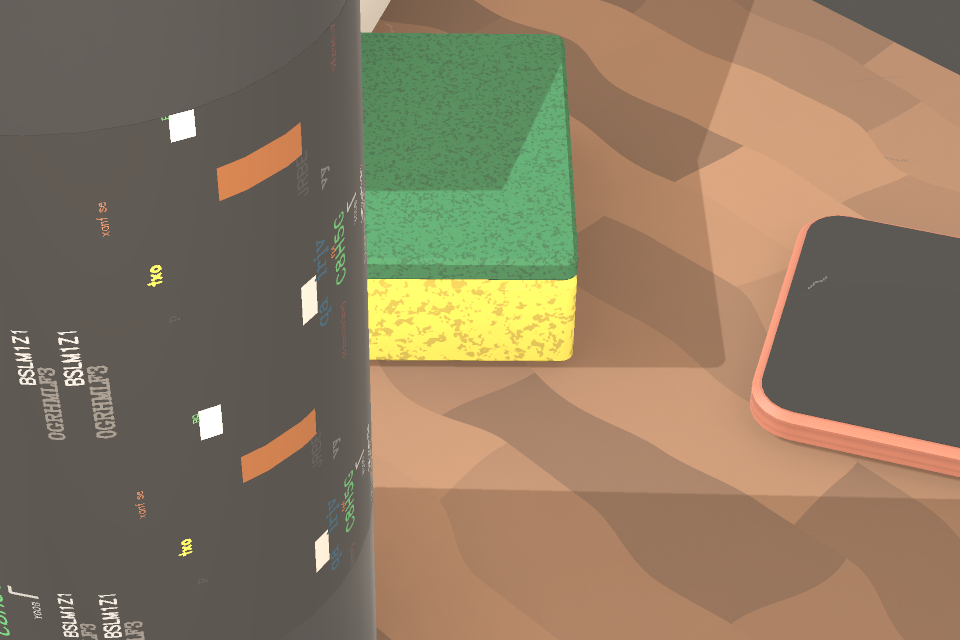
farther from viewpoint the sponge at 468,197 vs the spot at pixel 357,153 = The sponge at 468,197
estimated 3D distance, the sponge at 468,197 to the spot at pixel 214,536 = 154 mm
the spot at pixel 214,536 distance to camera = 339 mm
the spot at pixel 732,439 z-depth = 461 mm
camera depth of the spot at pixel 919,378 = 465 mm
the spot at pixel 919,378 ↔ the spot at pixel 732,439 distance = 44 mm
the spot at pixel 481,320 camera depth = 469 mm
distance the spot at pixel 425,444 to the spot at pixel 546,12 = 176 mm
